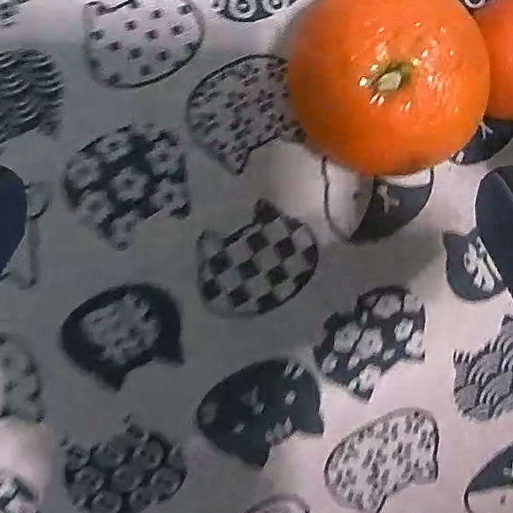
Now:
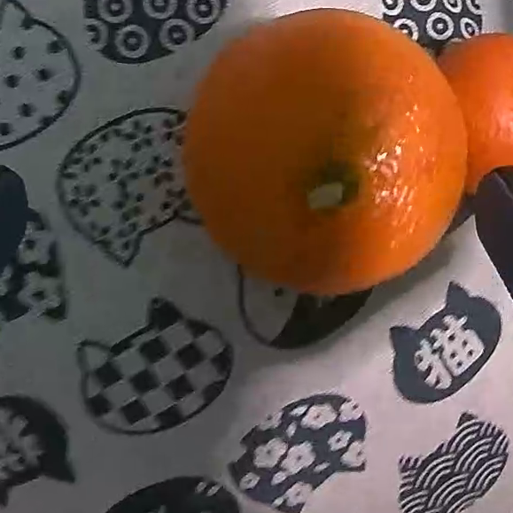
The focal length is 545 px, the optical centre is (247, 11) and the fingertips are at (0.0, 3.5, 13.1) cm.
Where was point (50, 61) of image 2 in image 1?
[181, 20]
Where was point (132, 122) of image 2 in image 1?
[243, 65]
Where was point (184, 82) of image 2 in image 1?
[282, 36]
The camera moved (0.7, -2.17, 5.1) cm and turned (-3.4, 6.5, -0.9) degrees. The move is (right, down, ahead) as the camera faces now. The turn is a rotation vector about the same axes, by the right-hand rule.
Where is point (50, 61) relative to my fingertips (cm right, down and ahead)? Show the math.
Same point in image 1: (181, 20)
Lens distortion: small
Corrected for the turn = (181, 20) rotated by (3.4, -6.5, 0.9) degrees = (117, -14)
Shift in y = -14 - 61 = -75 px
Pixels from centre = -14 - 11 = -25 px
Depth = (focal length * move down - pixels from centre * move ahead) / shift = (545 * (-2.17) - (-25) * 5.1) / (-75) = (-1182.65 - (-127.5)) / (-75) = -1055.15 / (-75) = 14.1 cm
Right of the camera ≈ -5.3 cm
Down from the camera ≈ 1.3 cm
Offset = (right, down, depth) - fingertips = (-5.3, 1.3, 14.1) - (0.0, 3.5, 13.1) = (-5.3, -2.2, 1.0) cm
Between the fingers? no
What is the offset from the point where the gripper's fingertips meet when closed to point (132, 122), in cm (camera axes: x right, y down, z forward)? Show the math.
Same point in image 1: (243, 65)
Lens distortion: small
Corrected for the turn = (243, 65) rotated by (3.4, -6.5, 0.9) degrees = (180, 32)
Shift in y = 32 - 122 = -90 px
Pixels from centre = 32 - 11 = 21 px
Depth = (focal length * move down - pixels from centre * move ahead) / shift = (545 * (-2.17) - 21 * 5.1) / (-90) = (-1182.65 - 107.1) / (-90) = -1289.75 / (-90) = 14.3 cm
Right of the camera = (x - centre x) * depth / focal length = (132 - 247) * 14.3 / 545 = -3.0 cm
Down from the camera = (y - centre y) * depth / focal length = (122 - 11) * 14.3 / 545 = 2.9 cm
Offset = (right, down, depth) - fingertips = (-3.0, 2.9, 14.3) - (0.0, 3.5, 13.1) = (-3.0, -0.6, 1.2) cm
Between the fingers? maybe
